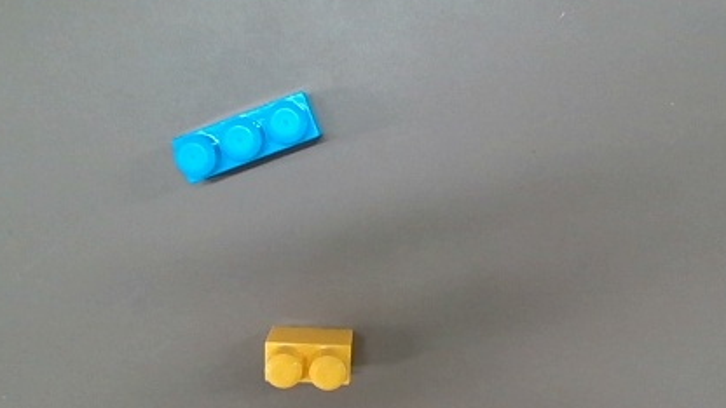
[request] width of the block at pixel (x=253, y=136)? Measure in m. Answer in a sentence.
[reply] A grasp on the block at pixel (x=253, y=136) requires a jaw opening of about 0.032 metres.
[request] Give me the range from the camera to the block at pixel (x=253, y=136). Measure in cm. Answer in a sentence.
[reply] From the viewpoint of this photo, the block at pixel (x=253, y=136) is 43.7 centimetres away.
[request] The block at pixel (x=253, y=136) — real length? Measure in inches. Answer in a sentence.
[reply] From one end to the other, the block at pixel (x=253, y=136) is roughly 3.7 inches.
